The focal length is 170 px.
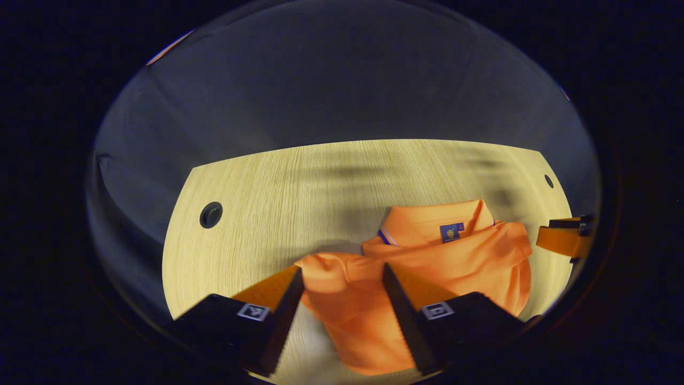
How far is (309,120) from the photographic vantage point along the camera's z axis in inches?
9.95

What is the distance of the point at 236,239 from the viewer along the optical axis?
23.0 cm

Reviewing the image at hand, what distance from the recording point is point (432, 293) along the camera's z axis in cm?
8.4

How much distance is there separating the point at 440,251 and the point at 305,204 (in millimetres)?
207

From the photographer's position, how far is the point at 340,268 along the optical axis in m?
0.170

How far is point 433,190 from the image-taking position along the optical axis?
0.827 feet

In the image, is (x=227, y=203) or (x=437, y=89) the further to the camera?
(x=227, y=203)

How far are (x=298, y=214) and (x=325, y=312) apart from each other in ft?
0.533

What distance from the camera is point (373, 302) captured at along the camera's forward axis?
0.480 ft

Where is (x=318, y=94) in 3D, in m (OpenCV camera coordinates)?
(-0.034, -0.167, 0.204)

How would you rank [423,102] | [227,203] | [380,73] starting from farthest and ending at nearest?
[227,203] > [423,102] > [380,73]

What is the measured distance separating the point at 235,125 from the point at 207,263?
10.90 inches

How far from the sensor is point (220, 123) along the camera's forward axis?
21.6cm

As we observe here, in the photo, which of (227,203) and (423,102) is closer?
(423,102)

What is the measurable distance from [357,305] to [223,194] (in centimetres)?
32.2

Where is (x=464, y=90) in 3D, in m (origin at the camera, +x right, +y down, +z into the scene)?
(0.192, -0.191, 0.164)

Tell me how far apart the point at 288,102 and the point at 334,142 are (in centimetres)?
13.4

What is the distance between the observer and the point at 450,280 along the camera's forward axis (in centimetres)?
15.3

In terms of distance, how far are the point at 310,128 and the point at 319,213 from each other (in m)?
0.165

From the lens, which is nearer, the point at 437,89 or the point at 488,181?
the point at 437,89

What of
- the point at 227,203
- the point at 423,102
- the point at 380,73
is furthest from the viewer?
the point at 227,203

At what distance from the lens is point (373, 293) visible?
0.502ft

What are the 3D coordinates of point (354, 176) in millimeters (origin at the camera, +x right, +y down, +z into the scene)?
(20, -38, 283)
